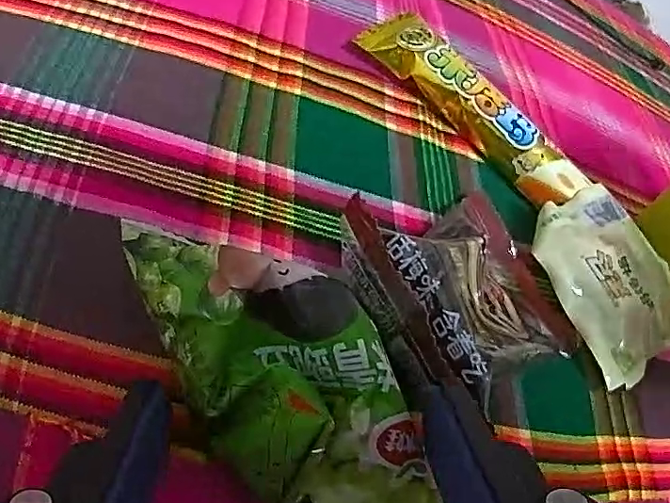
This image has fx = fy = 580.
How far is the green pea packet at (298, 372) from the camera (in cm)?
11.8
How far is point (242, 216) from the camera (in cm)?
16.8
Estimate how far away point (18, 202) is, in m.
0.143
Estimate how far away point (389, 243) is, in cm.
14.0
